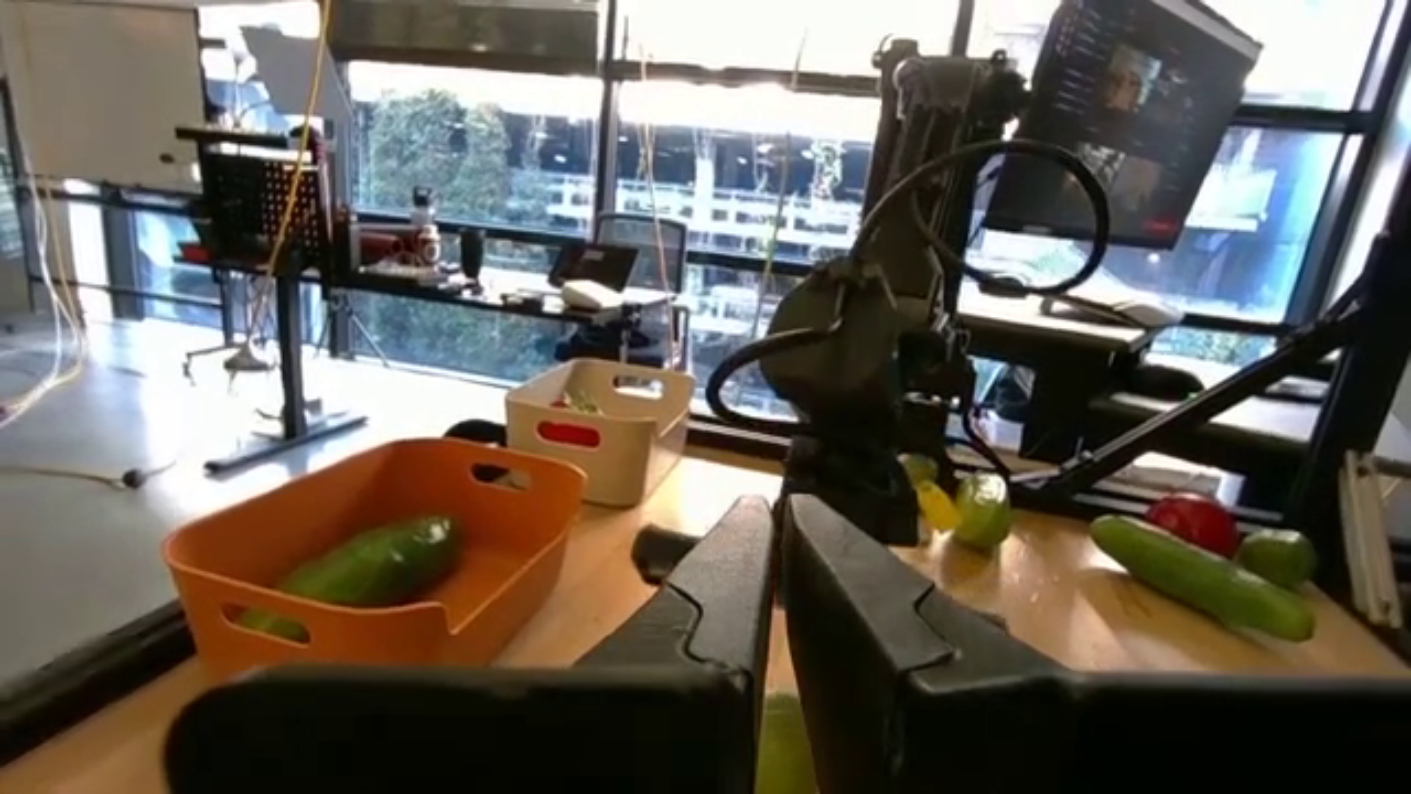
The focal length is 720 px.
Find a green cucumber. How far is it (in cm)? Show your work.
Location: (1178, 570)
Edges: (1190, 604), (1214, 554)
Size in pixels = sqrt((1214 - 1190)^2 + (604 - 554)^2) = 55 px
Actual size ≈ 4.2 cm
Depth = focal length * actual size / size in pixels = 720 * 4.2 / 55 = 55.0 cm
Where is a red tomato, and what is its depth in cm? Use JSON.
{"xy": [1187, 514], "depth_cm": 59.5}
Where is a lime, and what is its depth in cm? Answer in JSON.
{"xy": [1275, 554], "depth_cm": 58.1}
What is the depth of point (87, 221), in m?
3.838
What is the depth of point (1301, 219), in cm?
269.3
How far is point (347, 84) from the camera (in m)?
3.279
